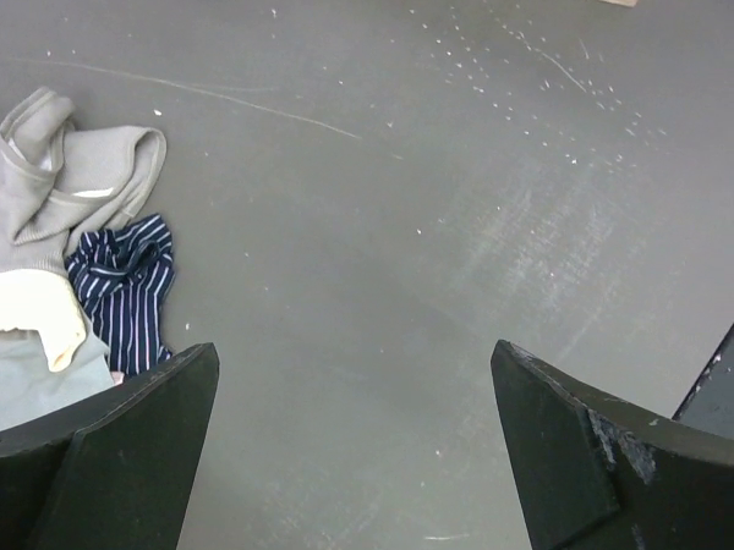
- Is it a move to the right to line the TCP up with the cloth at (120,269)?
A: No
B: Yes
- A
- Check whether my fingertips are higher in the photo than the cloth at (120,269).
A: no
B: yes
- A
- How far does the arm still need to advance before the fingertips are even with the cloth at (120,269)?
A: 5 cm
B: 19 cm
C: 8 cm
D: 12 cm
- D
